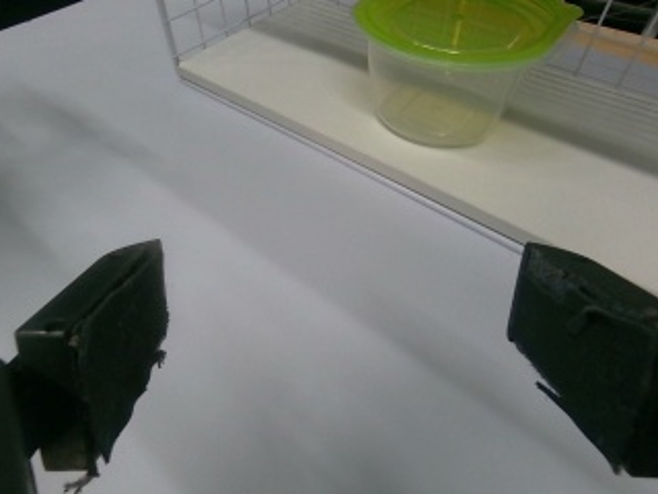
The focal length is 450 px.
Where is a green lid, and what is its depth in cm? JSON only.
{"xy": [449, 31], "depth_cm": 23.6}
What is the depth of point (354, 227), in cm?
24.2
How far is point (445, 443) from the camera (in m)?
0.17
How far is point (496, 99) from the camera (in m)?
0.23
